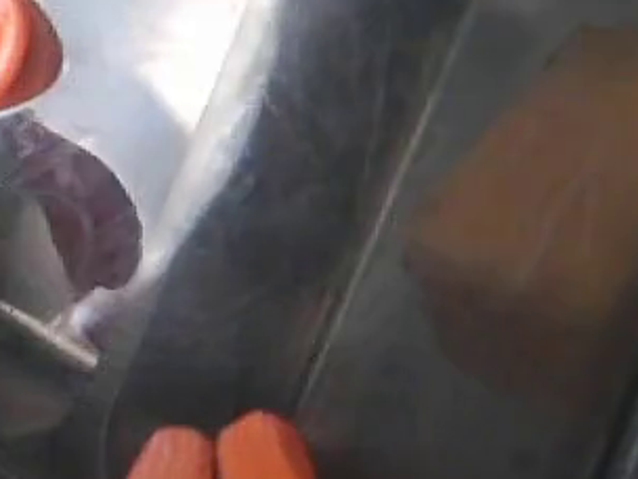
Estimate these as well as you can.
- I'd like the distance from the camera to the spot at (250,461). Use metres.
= 0.105
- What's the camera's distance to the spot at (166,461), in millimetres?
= 104
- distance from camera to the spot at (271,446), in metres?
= 0.110
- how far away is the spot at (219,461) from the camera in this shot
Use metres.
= 0.105
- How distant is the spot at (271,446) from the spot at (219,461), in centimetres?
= 0.7
